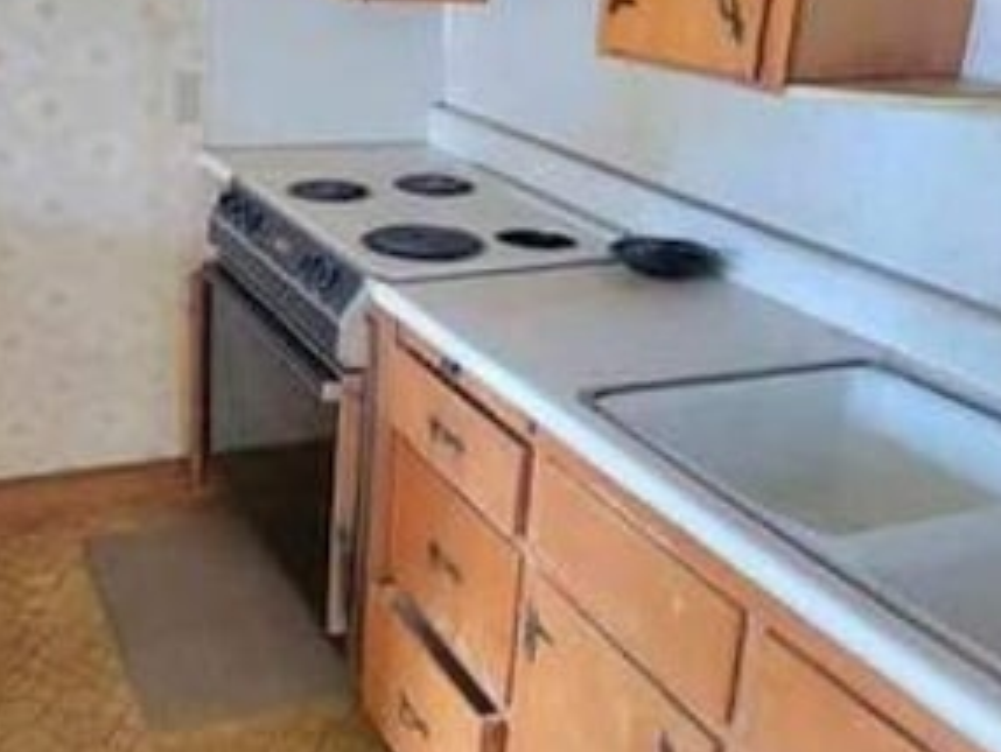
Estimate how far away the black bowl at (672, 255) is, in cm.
220.7
